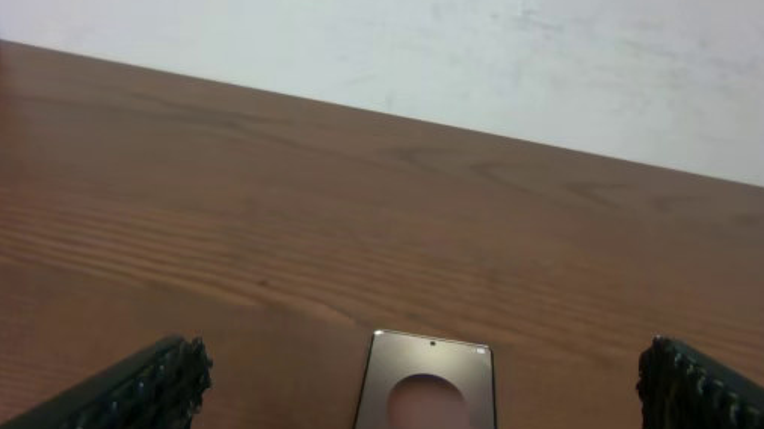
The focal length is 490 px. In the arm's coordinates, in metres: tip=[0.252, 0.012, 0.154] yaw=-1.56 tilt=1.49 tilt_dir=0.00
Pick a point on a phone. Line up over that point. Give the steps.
Phone: at (426, 395)
Where the gripper would land: below the image
Gap right in the image ≈ 0.031 m
Gap up in the image ≈ 0.116 m
Image right, in the arm's axes = (cos(yaw), sin(yaw)) = (cos(-1.56), sin(-1.56)) = (0.011, -1.000)
Image up, in the arm's axes = (-sin(yaw), cos(yaw)) = (1.000, 0.011)
Move = gap right × image right + gap up × image up = 0.031 × (0.011, -1.000) + 0.116 × (1.000, 0.011) = (0.116, -0.030) m
Goal = tip + move = (0.252, 0.012) + (0.116, -0.030) = (0.368, -0.018) m
Distance to move = √(0.116² + (-0.030)²) = 0.120 m
Already lined up (within 0.02 m)? 0.120 ≥ 0.02, so no
